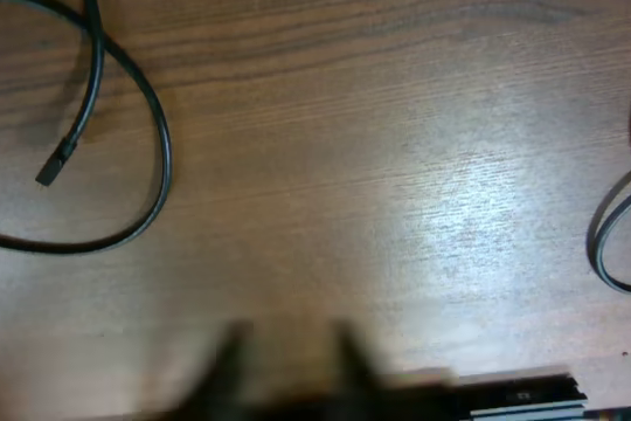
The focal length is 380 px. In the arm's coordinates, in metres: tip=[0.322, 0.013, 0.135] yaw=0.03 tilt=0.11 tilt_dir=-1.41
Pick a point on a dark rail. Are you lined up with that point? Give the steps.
Dark rail: at (514, 392)
Spot straight below the gripper: (285, 138)
Offset right in the image ≈ 0.216 m
Offset up in the image ≈ -0.253 m
Image right, in the arm's axes = (cos(yaw), sin(yaw)) = (cos(0.03), sin(0.03)) = (1.000, 0.030)
Image up, in the arm's axes = (-sin(yaw), cos(yaw)) = (-0.030, 1.000)
Move = offset right · image right + offset up · image up = 0.216 · (1.000, 0.030) + (-0.253) · (-0.030, 1.000) = (0.224, -0.247) m
Goal = tip + move = (0.322, 0.013) + (0.224, -0.247) = (0.546, -0.234) m
Length of the move = √(0.224² + (-0.247)²) = 0.333 m
Lined up (within 0.02 m)? 0.333 ≥ 0.02, so no
